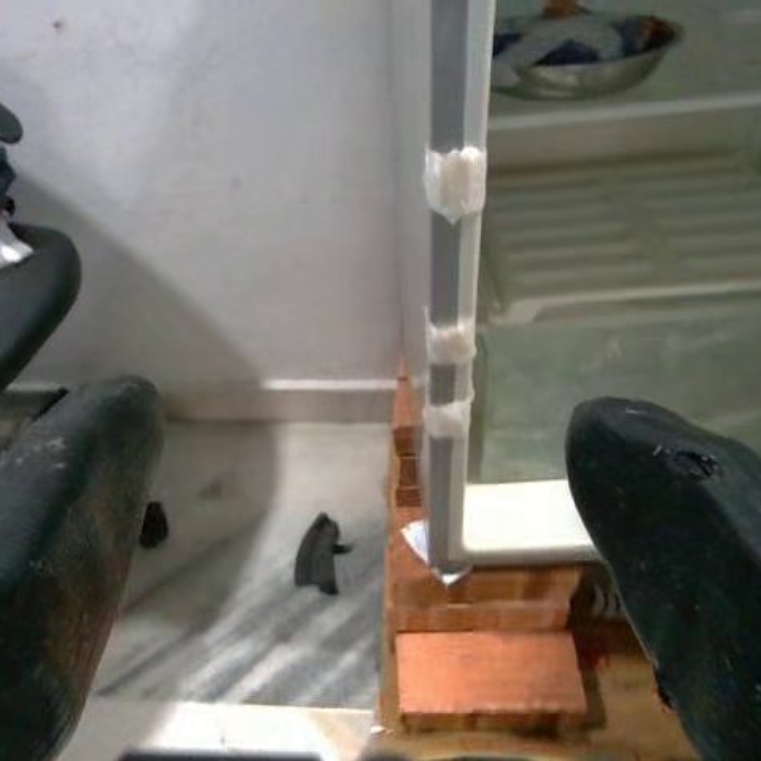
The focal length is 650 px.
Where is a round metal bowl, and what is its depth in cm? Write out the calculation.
Location: (572, 80)
Opposite edges: (515, 95), (673, 47)
Size in pixels = √((673 - 515)² + (95 - 47)²) = 165 px
True size ≈ 11.9 cm
Distance from the camera = focal length · true size / size in pixels = 650 · 11.9 / 165 = 46.9 cm
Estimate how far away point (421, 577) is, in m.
0.708
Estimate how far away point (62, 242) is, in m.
0.788
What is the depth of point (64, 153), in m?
0.884
